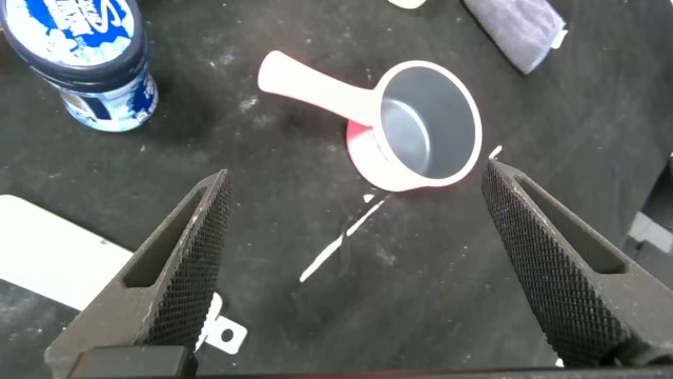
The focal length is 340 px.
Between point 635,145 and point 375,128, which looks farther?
point 635,145

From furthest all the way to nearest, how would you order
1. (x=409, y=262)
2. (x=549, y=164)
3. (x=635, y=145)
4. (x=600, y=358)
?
(x=635, y=145), (x=549, y=164), (x=409, y=262), (x=600, y=358)

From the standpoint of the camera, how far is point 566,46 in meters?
0.40

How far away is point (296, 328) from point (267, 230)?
69 millimetres

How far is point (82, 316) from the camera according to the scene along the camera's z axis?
68mm

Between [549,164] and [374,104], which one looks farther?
[549,164]

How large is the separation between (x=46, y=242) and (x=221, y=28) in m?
0.17

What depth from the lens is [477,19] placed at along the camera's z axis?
0.34 meters

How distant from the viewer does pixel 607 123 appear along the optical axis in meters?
0.41

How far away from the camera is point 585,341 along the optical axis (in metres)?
0.07

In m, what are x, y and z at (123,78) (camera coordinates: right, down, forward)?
(-0.091, -0.048, 0.148)

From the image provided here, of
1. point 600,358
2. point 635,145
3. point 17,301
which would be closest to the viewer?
point 600,358

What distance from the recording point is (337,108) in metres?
0.20

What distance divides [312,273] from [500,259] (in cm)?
18.0

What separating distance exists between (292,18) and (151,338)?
25.3 cm

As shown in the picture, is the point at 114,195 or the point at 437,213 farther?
the point at 437,213

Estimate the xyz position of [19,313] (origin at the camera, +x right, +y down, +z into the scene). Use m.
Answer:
(-0.160, 0.065, 0.174)

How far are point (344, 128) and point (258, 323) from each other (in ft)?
0.50

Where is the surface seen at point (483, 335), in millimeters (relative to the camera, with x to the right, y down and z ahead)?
(130, 125, 287)

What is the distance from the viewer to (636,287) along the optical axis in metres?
0.07

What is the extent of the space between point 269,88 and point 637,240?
19.97 inches

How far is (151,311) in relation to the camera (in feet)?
0.23

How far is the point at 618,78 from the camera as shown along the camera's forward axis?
43.4 centimetres
